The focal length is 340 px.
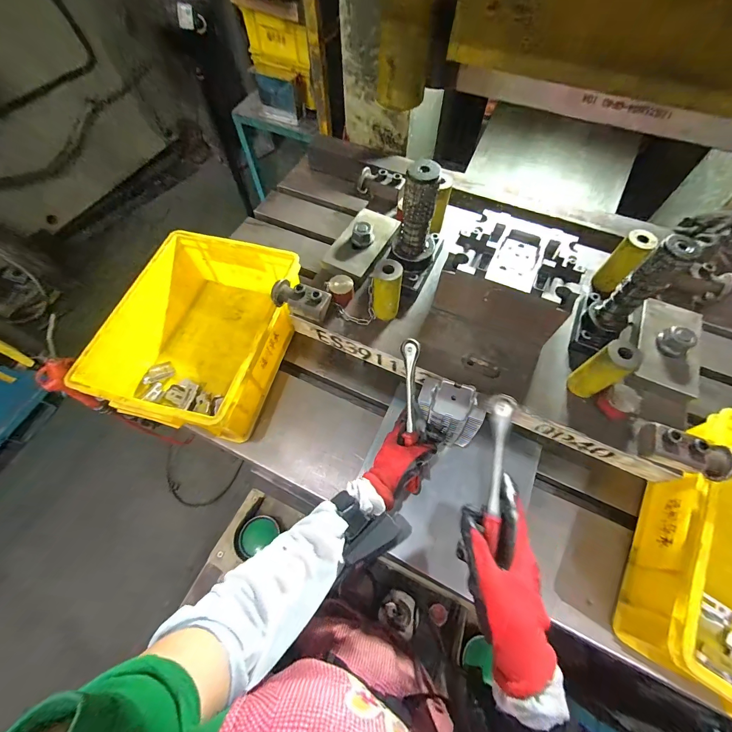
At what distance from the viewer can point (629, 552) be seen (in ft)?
1.64

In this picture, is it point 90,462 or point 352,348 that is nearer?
point 352,348

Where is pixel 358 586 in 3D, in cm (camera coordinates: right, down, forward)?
(-1.2, 37.3, 56.8)

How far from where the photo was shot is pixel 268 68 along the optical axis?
1210 millimetres

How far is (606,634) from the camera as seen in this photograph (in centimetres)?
46.7

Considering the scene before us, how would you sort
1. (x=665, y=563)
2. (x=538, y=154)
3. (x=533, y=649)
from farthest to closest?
(x=538, y=154) → (x=665, y=563) → (x=533, y=649)

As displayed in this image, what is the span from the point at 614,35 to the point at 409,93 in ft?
0.44

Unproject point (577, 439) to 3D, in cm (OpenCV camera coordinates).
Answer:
(29.6, 10.3, 47.0)

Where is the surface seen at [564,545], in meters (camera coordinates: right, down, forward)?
(0.302, 0.274, 0.513)

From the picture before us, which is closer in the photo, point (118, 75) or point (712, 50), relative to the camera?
point (712, 50)

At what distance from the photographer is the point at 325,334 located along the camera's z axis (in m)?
0.55

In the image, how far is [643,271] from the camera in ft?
1.34

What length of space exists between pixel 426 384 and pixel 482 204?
55.4 centimetres

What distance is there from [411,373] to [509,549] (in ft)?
0.76

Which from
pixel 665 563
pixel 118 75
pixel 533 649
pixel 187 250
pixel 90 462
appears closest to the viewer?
pixel 533 649

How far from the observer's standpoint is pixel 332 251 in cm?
57.8

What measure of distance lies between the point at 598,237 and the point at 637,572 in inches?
26.28

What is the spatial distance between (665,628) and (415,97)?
24.00 inches

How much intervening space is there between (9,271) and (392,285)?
7.450ft

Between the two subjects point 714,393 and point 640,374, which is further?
point 714,393

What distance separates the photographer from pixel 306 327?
0.56 metres

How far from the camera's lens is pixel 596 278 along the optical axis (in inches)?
21.79

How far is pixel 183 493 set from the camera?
5.129 feet
